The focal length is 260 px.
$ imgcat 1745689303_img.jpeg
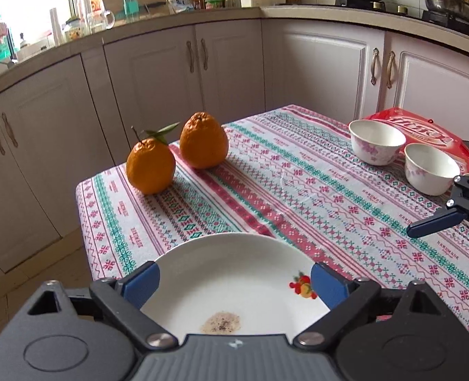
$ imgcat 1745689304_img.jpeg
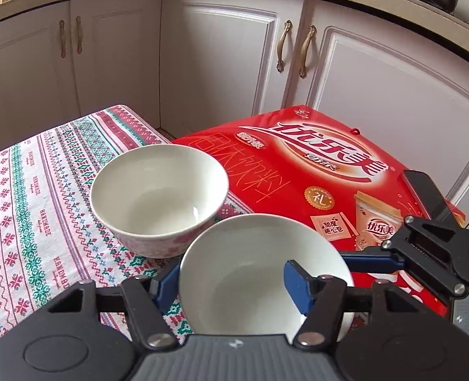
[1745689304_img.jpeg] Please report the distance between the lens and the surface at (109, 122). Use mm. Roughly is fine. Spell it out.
Three hundred sixty-two millimetres
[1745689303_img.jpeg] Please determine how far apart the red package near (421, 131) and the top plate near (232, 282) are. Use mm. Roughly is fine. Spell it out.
Six hundred forty-six millimetres
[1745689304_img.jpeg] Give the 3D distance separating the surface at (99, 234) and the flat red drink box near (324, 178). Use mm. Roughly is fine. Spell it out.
Two hundred eighty-four millimetres
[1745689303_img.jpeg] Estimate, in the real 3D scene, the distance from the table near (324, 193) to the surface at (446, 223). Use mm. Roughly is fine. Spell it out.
Two hundred seven millimetres
